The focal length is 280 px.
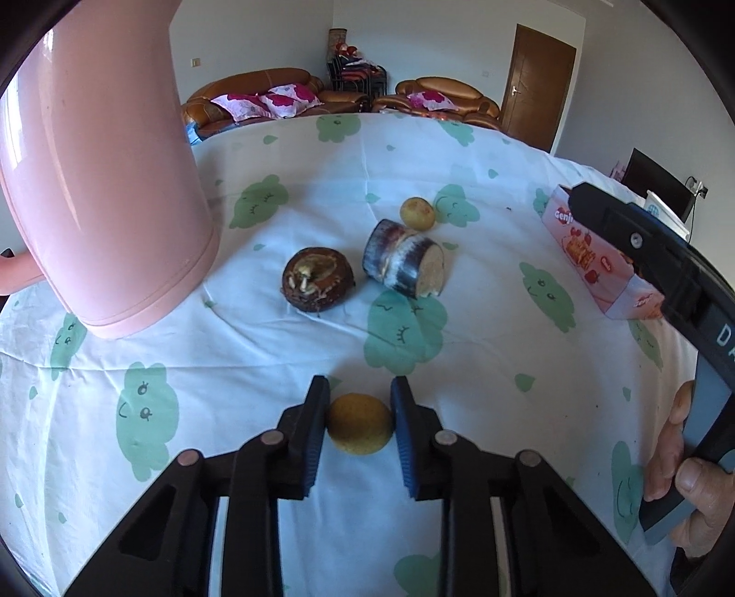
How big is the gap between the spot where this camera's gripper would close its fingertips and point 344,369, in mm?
12

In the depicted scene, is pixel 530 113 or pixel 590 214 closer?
pixel 590 214

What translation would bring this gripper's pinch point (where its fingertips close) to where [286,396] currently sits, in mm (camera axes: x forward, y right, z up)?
(-5, -34, -4)

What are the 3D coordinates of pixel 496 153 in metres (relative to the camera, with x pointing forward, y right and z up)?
(0.259, 0.159, 0.187)

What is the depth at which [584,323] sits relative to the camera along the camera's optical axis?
0.542ft

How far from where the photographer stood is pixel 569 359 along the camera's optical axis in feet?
0.471

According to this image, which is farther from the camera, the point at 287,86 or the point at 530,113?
the point at 530,113

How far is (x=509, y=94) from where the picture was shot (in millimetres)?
2639

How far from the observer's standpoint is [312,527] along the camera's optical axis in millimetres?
88

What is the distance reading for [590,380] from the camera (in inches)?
5.26

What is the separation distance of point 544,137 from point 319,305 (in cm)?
469.0

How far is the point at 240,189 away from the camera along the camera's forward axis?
0.724 ft

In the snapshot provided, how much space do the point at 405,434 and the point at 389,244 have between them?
101mm

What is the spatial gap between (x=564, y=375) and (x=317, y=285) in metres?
0.157

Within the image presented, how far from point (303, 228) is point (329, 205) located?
4.3 centimetres

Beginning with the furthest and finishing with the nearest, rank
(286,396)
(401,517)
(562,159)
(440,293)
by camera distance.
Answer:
(562,159), (440,293), (286,396), (401,517)

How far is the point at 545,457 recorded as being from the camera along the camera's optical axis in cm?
10.6

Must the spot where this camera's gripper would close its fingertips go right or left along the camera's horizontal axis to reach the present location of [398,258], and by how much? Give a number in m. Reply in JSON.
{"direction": "right", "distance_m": 0.021}

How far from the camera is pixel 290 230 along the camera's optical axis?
19.9 centimetres

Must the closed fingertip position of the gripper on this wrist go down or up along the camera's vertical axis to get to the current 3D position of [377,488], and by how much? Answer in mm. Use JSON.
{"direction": "down", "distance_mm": 38}

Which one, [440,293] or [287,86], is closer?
[440,293]

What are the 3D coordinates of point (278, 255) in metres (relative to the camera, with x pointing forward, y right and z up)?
(0.183, -0.055, 0.040)

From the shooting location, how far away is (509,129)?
3.046m

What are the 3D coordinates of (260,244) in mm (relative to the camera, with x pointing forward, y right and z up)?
(191, -72, 51)

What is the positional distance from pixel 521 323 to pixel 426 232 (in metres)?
0.104

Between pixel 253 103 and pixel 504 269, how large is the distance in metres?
2.360

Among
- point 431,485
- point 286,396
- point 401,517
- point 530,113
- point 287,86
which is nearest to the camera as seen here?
point 431,485
